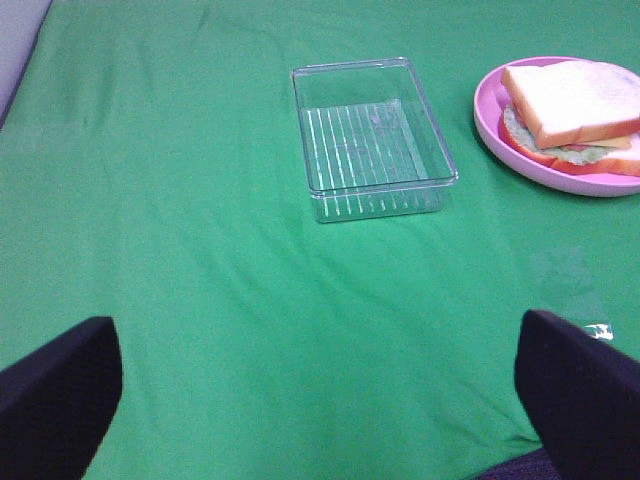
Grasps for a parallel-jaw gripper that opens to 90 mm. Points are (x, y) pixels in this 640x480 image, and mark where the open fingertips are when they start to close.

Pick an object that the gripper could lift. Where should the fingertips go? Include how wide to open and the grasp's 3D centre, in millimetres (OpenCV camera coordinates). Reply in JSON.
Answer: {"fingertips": [[397, 126], [443, 123]], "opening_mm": 49, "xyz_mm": [108, -98, 522]}

